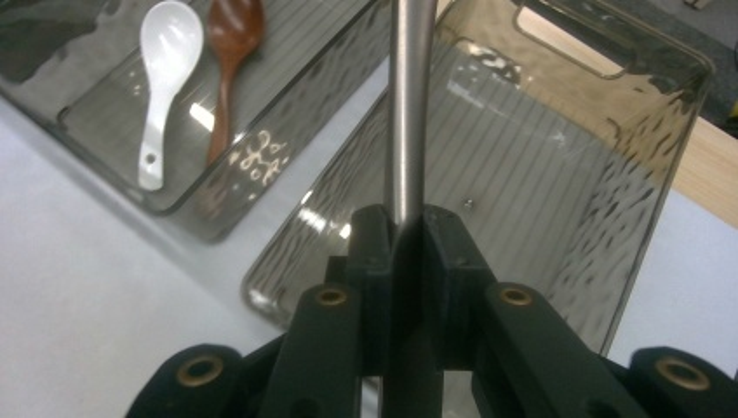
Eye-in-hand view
(1) From where this photo was taken, how far away is the brown spoon seen at (230, 60) in inches? Number only.
Solution: 10.6
(2) The brown spoon seen at (230, 60) and the white spoon seen at (164, 79): distance in inches? Number only.
Solution: 1.8
(3) depth of point (458, 148)
In inches, please. Number only.
Solution: 10.9
(4) the depth at the white spoon seen at (164, 79) in inches? Number only.
Solution: 10.2
(5) distance from camera to point (39, 281) in inches? Number only.
Solution: 9.2
